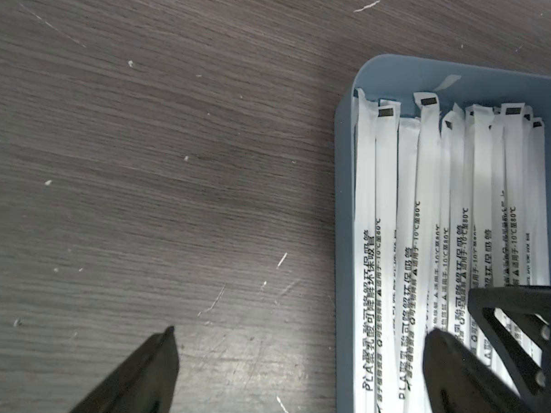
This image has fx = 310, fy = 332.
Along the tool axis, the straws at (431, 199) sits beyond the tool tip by 0.118 m.
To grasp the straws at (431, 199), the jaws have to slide right.
